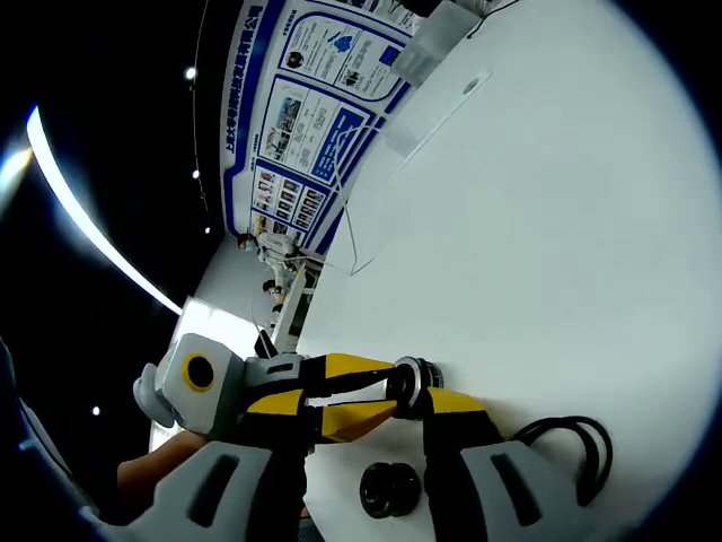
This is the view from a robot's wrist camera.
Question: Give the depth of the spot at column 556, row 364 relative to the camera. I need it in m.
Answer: The depth is 0.07m.

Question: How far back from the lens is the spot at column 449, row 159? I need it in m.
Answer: I'd say 0.24m.

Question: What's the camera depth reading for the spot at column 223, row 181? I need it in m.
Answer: It's roughly 2.93m from the lens.

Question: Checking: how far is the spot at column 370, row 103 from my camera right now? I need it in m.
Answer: 1.73m or so.

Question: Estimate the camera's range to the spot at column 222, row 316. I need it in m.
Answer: I'd estimate 3.76m.

